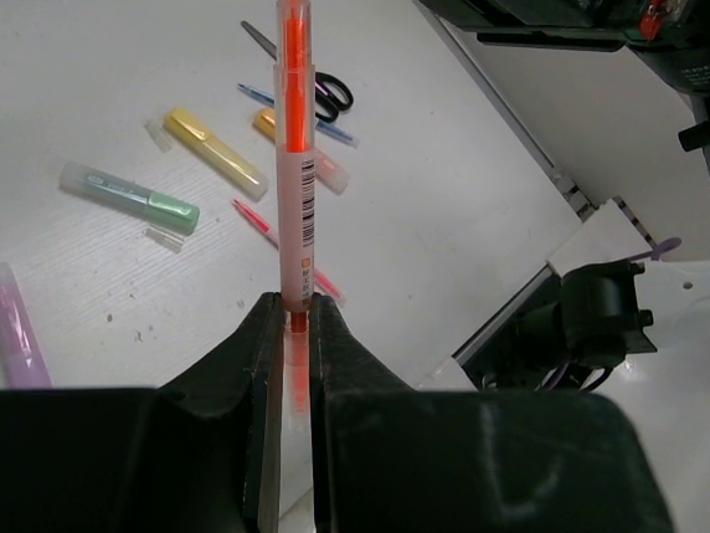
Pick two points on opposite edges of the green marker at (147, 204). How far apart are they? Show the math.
True size ≈ 11.9 cm
Opposite edges: (62, 173), (197, 222)
Size in the image = √((197 - 62)² + (222 - 173)²) = 144 px
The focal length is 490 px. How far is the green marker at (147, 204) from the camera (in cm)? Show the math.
Distance = focal length · true size / size in the image = 490 · 11.9 / 144 = 40.5 cm
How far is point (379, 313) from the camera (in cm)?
48.3
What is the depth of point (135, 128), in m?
0.455
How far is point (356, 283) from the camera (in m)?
0.485
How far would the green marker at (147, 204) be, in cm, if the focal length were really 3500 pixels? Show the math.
Distance = focal length · true size / size in the image = 3500 · 11.9 / 144 = 289.2 cm
